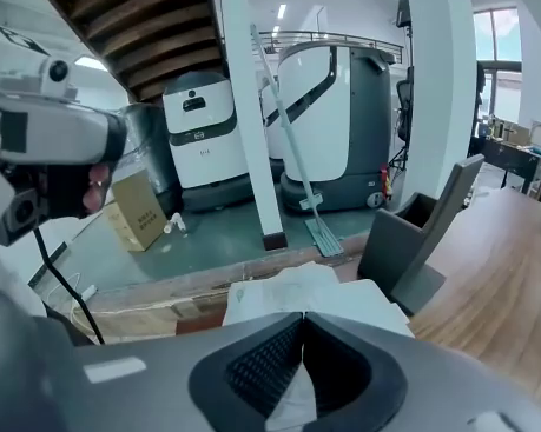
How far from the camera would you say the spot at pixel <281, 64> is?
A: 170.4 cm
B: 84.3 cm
B
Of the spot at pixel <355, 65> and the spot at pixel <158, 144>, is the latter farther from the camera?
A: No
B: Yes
B
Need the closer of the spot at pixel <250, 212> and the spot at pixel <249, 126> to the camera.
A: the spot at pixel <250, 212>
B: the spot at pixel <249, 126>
B
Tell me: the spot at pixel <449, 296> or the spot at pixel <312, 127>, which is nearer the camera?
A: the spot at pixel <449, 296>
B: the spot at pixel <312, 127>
A
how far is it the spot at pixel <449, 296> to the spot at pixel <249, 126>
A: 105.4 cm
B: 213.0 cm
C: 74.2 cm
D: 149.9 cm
C
